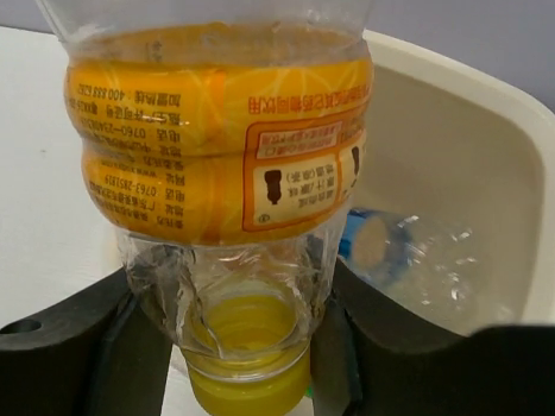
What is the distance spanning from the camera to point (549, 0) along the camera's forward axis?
0.426 m

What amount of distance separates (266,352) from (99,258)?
1.378 ft

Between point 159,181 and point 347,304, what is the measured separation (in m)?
0.043

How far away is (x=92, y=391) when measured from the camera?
0.071m

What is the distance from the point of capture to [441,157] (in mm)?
307

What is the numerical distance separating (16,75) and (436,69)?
0.520 m

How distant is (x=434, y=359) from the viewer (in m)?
0.044

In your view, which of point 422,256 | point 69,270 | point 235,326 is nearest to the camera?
point 235,326

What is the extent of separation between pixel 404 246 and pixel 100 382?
0.311m

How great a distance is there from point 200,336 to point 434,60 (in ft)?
0.729

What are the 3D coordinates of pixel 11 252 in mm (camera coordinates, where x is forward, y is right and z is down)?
(478, -279, 47)

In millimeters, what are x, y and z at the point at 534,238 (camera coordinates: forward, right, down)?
(237, 129, 15)

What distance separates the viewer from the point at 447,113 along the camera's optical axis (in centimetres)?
27.4

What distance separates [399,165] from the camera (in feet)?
1.114

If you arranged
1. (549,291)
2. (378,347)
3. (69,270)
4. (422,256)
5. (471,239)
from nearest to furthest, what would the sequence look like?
(378,347) → (549,291) → (471,239) → (422,256) → (69,270)

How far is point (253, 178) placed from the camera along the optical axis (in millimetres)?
75

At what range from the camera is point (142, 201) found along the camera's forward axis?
7.7 cm

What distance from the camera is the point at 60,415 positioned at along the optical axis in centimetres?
6.1

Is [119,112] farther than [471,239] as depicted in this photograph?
No

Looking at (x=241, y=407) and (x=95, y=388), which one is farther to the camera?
(x=241, y=407)

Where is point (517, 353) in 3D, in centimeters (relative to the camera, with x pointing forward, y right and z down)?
(3.6, 1.8, 1.1)

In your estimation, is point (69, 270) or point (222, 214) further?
point (69, 270)

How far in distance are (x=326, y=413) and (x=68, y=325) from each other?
5.9cm
